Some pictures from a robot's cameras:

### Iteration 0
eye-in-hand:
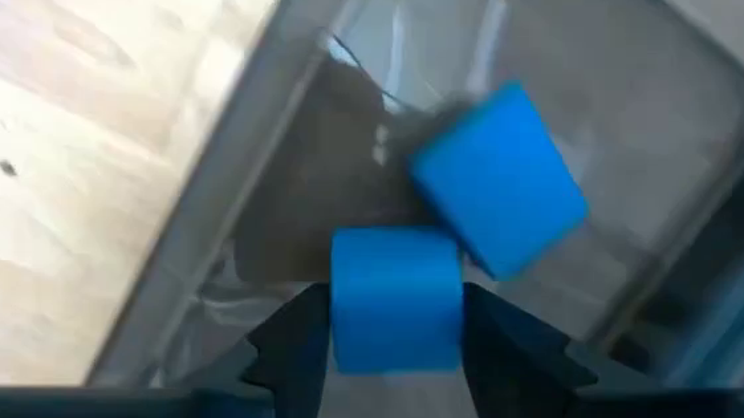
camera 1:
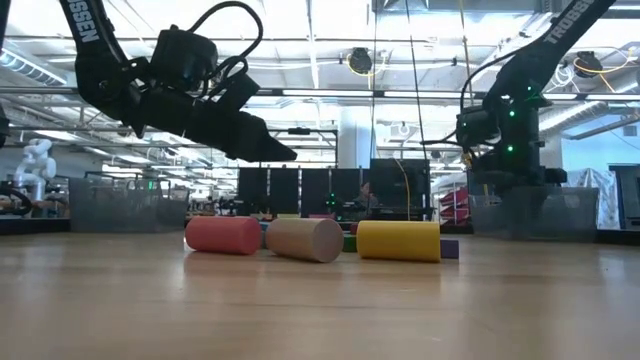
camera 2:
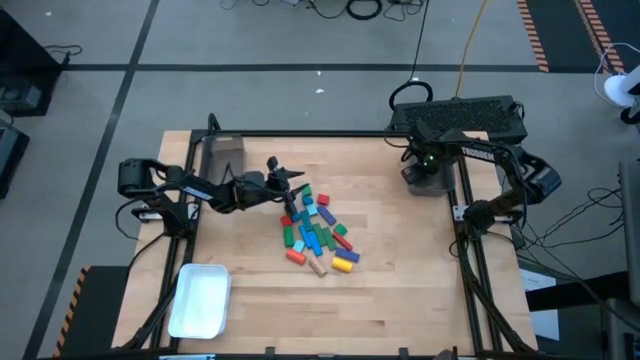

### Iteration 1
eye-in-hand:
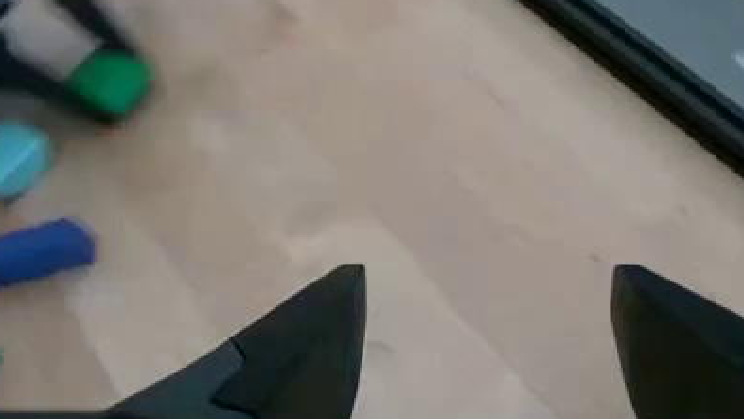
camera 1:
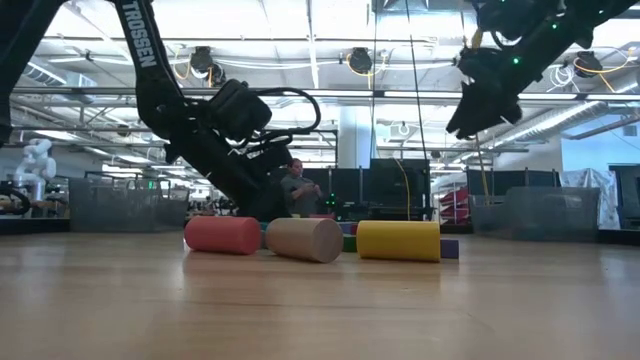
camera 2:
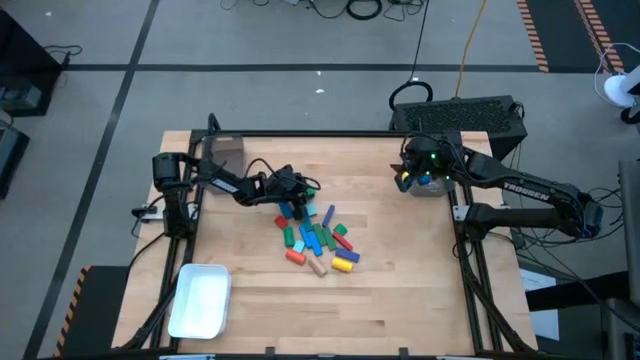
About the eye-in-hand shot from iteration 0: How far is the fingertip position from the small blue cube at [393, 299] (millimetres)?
13 mm
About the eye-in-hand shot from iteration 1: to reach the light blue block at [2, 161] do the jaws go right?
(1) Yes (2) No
2
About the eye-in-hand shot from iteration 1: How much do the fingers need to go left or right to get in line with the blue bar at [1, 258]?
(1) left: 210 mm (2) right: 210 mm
1
